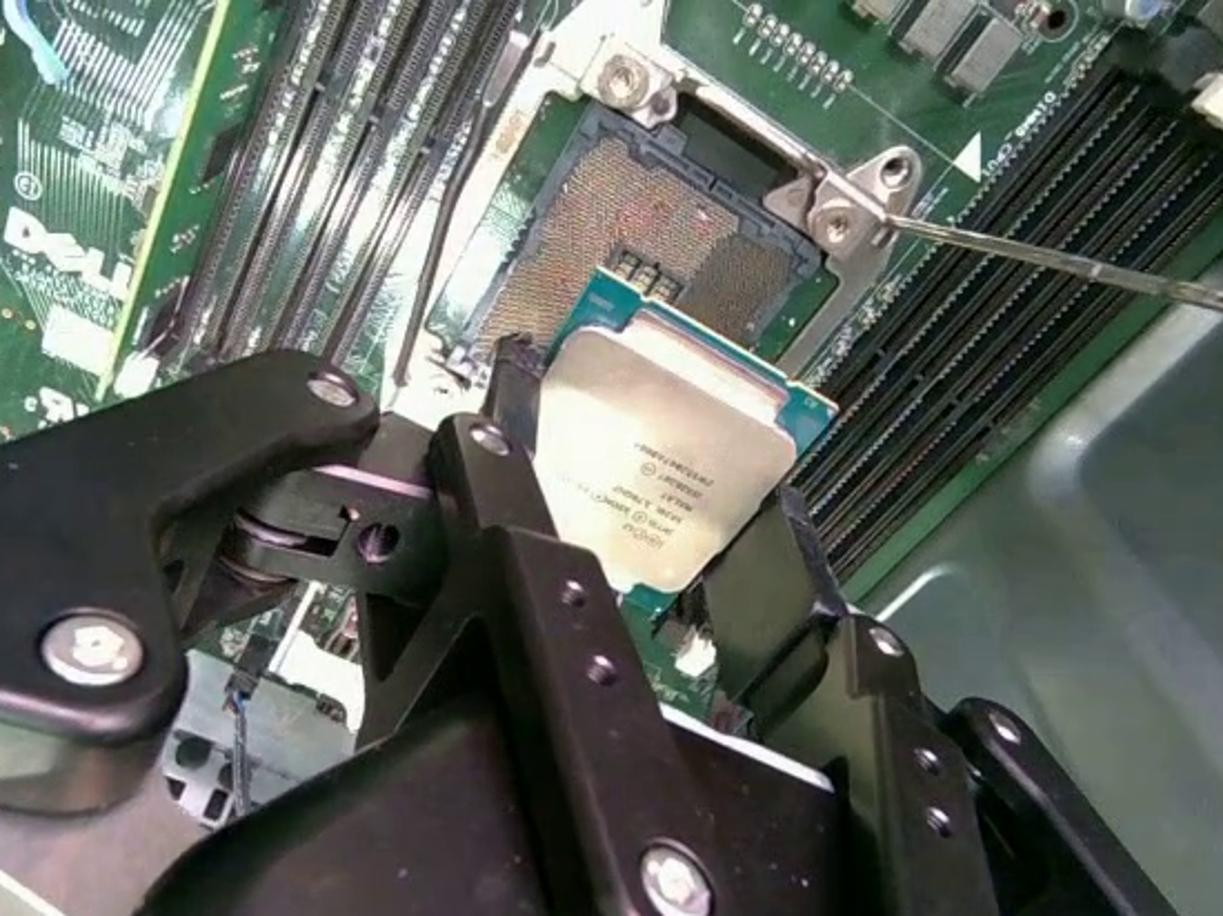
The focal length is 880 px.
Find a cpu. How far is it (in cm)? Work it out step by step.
Pixel: (672, 499)
Endpoints: (541, 385), (754, 513)
Size in the image = √((754 − 541)² + (513 − 385)²) = 249 px
Physical size ≈ 4.3 cm
Distance from the camera = focal length × physical size ÷ size in the image = 880 × 4.3 ÷ 249 = 15.2 cm
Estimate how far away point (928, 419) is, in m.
0.182
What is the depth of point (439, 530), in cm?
10.9
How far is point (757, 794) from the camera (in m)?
0.086
